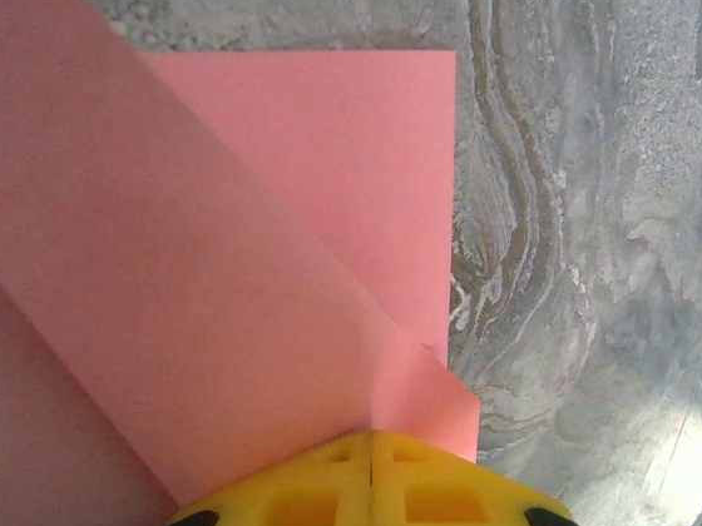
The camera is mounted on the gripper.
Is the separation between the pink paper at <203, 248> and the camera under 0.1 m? yes
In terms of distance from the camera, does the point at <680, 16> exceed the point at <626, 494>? no
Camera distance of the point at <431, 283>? 0.091 m
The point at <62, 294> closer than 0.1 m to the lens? yes
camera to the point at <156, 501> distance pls 0.065 m
